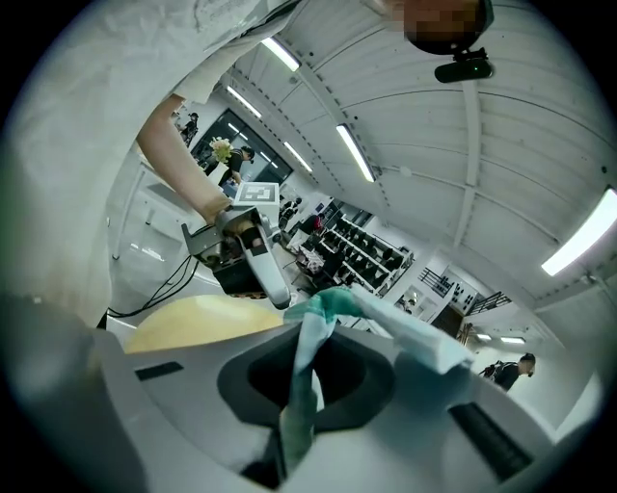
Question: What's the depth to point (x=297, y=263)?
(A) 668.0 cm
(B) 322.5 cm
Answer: (B)

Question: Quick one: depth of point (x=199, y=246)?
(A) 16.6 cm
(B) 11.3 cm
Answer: (A)

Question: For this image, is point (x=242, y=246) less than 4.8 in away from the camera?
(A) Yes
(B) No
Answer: (B)

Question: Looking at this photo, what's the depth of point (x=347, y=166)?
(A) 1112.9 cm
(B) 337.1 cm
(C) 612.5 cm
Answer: (B)

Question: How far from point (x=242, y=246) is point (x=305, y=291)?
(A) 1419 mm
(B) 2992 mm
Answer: (B)

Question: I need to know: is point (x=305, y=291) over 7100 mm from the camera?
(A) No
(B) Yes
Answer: (A)

